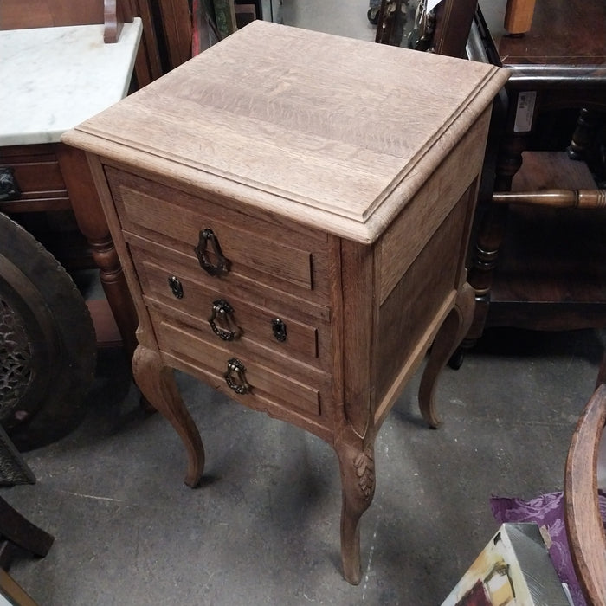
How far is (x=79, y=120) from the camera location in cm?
97

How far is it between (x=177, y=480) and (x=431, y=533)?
0.52 metres

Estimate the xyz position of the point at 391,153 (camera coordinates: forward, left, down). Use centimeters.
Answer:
(66, -10, -16)

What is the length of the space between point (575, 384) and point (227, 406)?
0.81m

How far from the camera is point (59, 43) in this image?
1176 mm

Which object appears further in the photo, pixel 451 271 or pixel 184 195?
pixel 451 271

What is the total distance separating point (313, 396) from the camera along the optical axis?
0.81 metres

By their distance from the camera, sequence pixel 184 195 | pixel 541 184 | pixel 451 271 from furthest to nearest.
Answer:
pixel 541 184 → pixel 451 271 → pixel 184 195

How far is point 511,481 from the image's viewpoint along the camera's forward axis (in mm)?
1232

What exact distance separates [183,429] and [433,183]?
2.17 feet

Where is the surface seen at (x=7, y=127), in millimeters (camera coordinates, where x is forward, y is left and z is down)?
(961, 467, -277)

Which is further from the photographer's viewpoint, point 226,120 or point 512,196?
point 512,196

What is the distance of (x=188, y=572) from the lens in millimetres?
1125

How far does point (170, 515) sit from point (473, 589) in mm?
687

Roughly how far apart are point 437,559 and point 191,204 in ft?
2.68

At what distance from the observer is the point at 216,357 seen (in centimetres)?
88

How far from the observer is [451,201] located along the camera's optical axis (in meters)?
0.81

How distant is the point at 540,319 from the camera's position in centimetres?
133

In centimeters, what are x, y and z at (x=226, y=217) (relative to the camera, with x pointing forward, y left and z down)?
(68, 9, -10)

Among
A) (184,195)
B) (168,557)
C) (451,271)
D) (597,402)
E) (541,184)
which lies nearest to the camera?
(597,402)

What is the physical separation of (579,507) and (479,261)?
2.65ft

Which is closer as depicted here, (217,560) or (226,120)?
(226,120)

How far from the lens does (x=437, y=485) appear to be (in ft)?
4.05
